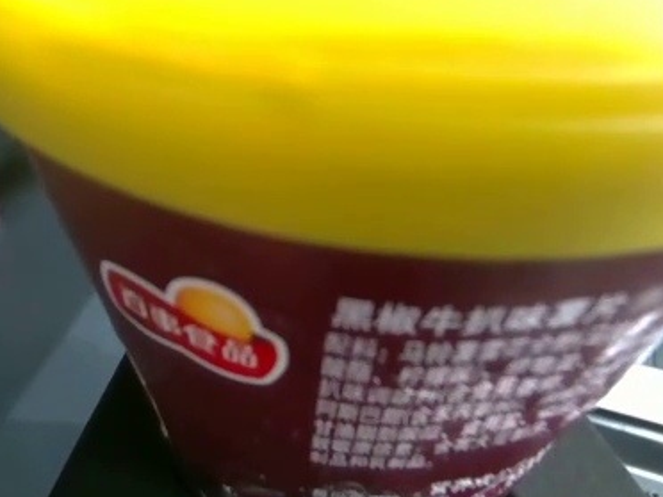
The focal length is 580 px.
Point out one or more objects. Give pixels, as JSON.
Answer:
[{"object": "held can", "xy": [450, 357]}]

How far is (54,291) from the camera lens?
0.292 meters

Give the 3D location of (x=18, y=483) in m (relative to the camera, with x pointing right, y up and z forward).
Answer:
(-0.131, -0.099, 0.228)

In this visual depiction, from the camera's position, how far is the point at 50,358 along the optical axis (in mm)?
268

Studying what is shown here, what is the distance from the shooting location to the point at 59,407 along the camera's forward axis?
253 mm

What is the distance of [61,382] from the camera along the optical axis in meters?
0.262

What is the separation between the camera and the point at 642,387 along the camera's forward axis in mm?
522

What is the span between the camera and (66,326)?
0.281 metres

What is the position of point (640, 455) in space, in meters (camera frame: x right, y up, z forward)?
(0.260, -0.176, 0.512)

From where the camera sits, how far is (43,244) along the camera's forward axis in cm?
30.9

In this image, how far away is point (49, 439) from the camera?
24.3cm
